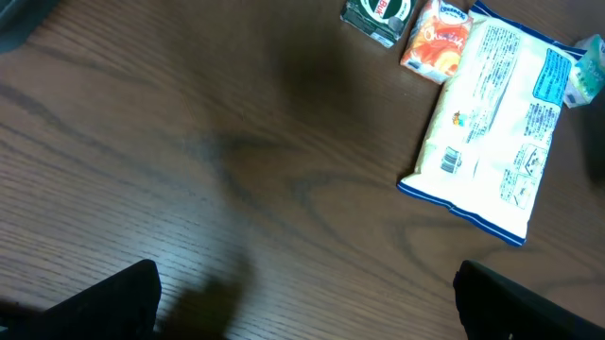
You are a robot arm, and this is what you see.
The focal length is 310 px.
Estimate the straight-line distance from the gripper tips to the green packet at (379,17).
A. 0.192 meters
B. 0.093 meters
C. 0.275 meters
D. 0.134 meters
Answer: C. 0.275 meters
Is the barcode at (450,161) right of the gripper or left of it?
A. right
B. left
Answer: A. right
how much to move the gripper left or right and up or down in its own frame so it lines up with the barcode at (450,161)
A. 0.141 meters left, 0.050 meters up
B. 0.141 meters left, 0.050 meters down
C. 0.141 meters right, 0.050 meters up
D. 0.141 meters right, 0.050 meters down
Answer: D. 0.141 meters right, 0.050 meters down
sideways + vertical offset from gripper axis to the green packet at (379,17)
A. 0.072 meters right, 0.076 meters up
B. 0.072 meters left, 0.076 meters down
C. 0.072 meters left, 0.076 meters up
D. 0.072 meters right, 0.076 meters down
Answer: A. 0.072 meters right, 0.076 meters up
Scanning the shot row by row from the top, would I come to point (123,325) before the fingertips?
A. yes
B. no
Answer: B. no
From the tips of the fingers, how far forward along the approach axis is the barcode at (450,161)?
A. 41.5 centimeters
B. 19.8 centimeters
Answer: B. 19.8 centimeters
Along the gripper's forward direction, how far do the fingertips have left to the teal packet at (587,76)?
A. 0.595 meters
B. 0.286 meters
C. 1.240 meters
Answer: B. 0.286 meters
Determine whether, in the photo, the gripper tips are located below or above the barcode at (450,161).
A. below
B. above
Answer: A. below
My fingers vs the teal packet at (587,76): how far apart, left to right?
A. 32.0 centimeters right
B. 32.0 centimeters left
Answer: A. 32.0 centimeters right
